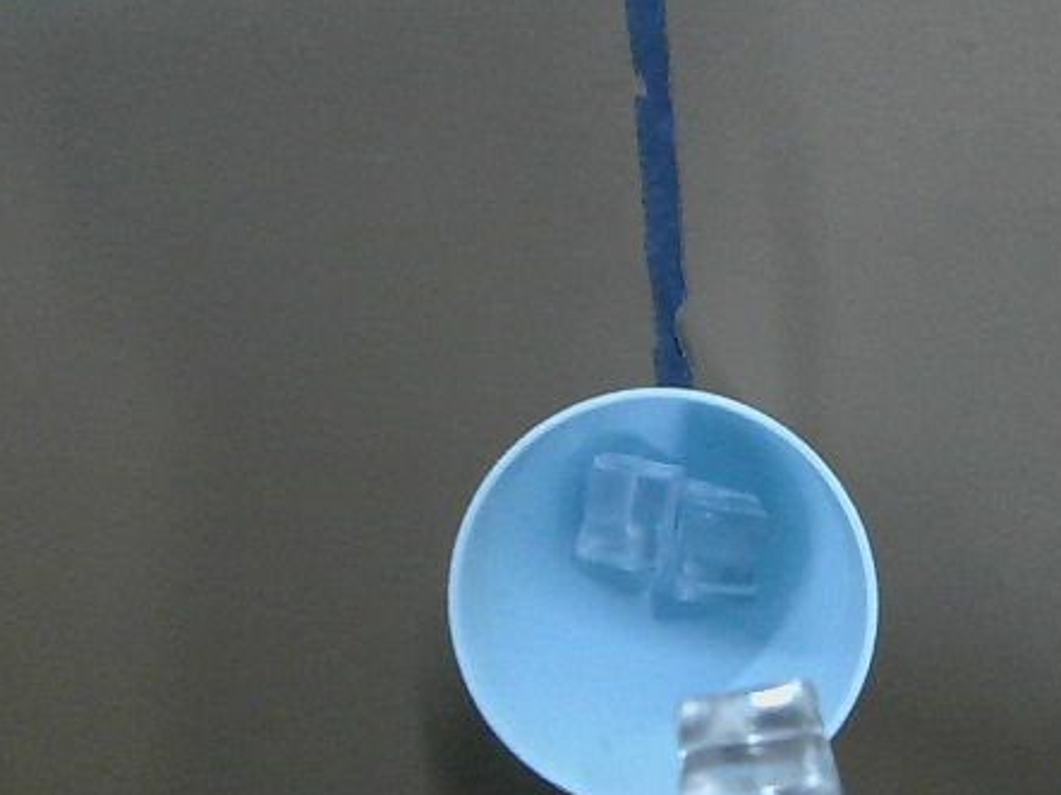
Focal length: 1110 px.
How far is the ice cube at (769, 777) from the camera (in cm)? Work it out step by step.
True size: about 2.2 cm
Edges: (678, 777), (839, 777)
Size in the image = 839 - 678 = 161 px
Distance = focal length * true size / size in the image = 1110 * 2.2 / 161 = 15.2 cm
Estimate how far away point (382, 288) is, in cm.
28.3
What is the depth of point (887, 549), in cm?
27.8
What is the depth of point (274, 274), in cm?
28.4
